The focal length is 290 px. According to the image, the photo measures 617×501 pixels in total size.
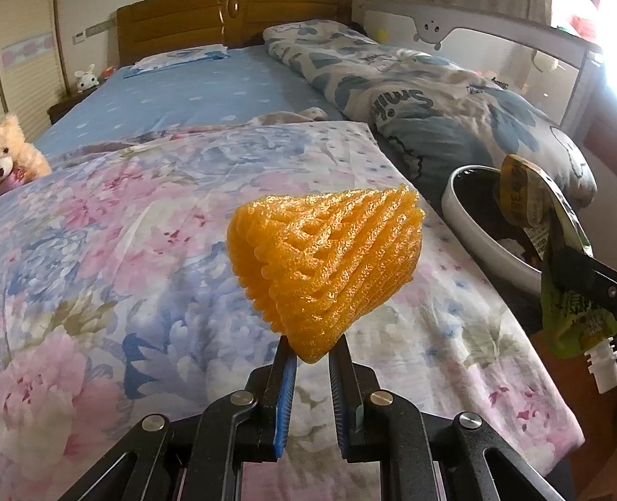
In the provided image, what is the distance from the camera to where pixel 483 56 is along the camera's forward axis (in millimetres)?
822

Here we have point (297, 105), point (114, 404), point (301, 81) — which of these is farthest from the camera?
point (301, 81)

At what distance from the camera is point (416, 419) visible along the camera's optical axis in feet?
0.21

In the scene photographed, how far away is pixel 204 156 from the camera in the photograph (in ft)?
1.14

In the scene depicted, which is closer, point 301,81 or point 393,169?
point 393,169

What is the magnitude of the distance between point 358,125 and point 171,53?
189.9 cm

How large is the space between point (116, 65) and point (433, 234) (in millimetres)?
2526

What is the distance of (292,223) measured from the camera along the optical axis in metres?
0.09

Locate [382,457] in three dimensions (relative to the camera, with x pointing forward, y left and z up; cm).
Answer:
(6.1, -2.0, -5.4)

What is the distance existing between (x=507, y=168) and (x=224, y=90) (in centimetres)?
98.6

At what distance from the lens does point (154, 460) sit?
49 millimetres

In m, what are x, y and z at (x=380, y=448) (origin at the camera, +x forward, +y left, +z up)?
(0.062, -0.019, -0.052)

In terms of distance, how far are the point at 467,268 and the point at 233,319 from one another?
0.640ft

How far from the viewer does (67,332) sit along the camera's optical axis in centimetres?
16.4

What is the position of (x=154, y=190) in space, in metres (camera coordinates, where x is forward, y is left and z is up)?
(0.297, 0.175, 0.071)

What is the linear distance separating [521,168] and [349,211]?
10.9cm

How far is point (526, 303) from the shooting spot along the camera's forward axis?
0.21 meters

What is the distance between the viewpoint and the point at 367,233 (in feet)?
0.34

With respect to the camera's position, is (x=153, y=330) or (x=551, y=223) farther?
(x=153, y=330)

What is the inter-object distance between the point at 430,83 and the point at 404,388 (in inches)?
22.69

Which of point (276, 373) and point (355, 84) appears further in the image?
point (355, 84)

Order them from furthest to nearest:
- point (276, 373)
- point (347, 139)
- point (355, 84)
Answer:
point (355, 84)
point (347, 139)
point (276, 373)

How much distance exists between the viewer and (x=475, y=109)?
1.465ft
